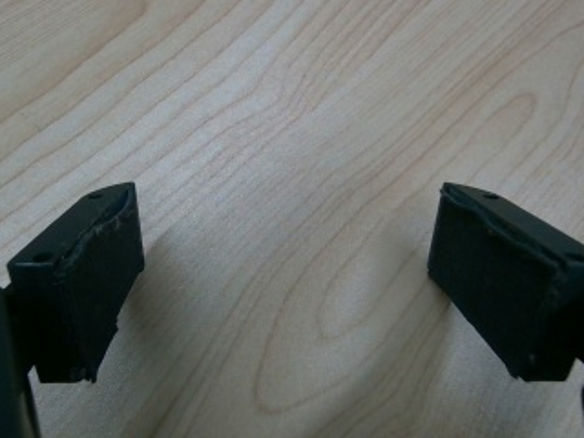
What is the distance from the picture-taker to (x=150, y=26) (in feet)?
0.441

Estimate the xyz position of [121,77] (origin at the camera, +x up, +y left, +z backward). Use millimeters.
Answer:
(46, 55, -124)

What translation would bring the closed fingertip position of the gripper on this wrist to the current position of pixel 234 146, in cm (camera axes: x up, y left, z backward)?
(1.7, 1.3, -0.8)

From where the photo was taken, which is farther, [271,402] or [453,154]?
[453,154]

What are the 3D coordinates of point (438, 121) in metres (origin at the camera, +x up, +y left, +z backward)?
(0.030, -0.045, -0.126)

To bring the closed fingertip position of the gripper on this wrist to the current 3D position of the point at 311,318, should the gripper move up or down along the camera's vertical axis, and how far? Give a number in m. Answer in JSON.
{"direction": "down", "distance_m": 0.029}

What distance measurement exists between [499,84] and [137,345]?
134mm

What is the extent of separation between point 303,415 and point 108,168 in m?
0.083

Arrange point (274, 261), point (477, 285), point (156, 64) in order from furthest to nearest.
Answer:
point (156, 64) → point (274, 261) → point (477, 285)

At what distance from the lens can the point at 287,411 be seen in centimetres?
8.8

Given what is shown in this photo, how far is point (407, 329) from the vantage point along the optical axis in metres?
0.098

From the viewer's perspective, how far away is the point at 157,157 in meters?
0.112

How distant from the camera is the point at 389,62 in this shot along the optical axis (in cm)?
13.5

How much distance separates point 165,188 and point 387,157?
0.212 ft

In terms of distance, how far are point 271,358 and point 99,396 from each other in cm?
3.9

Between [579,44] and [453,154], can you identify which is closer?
[453,154]

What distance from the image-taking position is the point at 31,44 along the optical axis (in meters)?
0.127

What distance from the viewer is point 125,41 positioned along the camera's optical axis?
0.429ft

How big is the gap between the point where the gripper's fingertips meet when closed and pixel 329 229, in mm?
16

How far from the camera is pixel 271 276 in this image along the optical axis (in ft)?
0.329

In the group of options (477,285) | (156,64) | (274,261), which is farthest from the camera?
(156,64)

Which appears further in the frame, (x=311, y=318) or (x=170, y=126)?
(x=170, y=126)

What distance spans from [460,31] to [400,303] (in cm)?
10.2

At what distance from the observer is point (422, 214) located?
11.1 cm

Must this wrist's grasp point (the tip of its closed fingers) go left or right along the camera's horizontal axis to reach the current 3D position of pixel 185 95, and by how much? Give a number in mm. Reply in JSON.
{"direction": "left", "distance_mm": 29}

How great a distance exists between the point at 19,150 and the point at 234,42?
76mm

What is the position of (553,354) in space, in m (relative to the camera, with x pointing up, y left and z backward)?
(-0.023, -0.044, -0.070)
